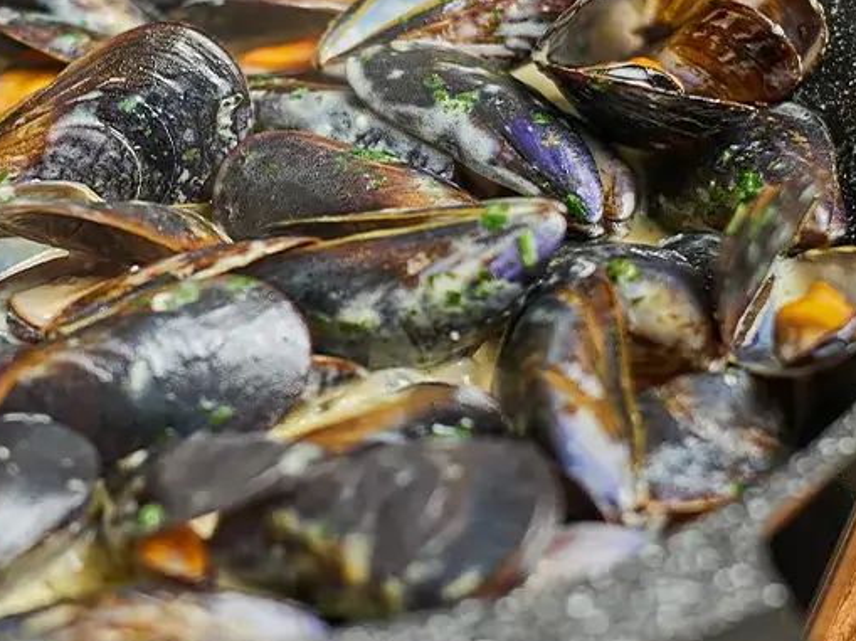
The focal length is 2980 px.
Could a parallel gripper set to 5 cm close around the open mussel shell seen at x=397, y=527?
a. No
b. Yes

b. Yes

